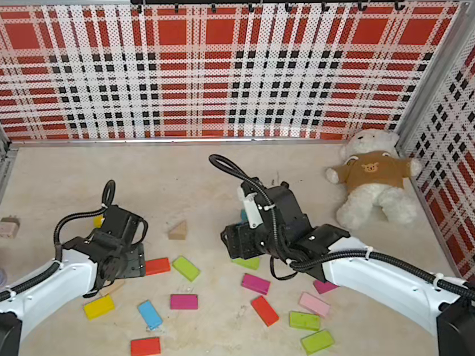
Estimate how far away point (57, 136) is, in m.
1.25
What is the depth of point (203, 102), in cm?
119.4
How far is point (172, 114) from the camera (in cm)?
124.3
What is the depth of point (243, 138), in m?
1.29
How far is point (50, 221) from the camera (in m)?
1.06
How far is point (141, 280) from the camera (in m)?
0.96
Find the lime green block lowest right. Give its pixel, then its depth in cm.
(317, 340), 86.6 cm
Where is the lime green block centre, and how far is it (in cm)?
(181, 264), 97.4 cm
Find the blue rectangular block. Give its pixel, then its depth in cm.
(151, 316), 90.3 cm
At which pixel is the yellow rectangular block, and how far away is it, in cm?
(99, 306), 91.4 cm
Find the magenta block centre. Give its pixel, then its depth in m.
(176, 302), 0.919 m
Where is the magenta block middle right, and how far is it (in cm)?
(248, 280), 94.7 cm
